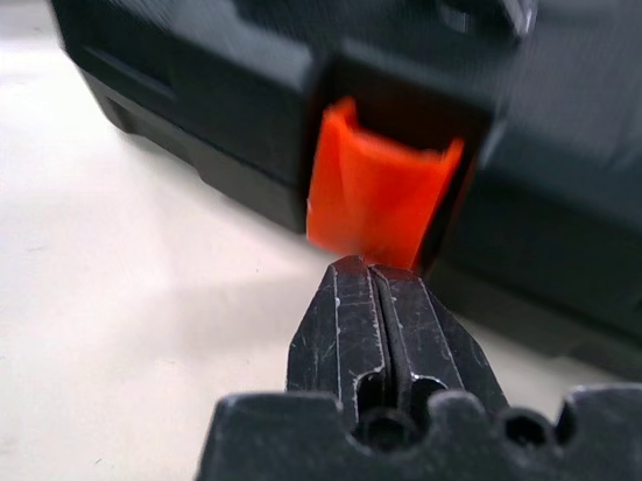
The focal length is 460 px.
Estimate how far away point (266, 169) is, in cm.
10.7
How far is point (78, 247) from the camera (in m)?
0.13
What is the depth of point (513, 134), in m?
0.07
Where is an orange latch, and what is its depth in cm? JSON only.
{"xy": [378, 190], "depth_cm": 8.5}
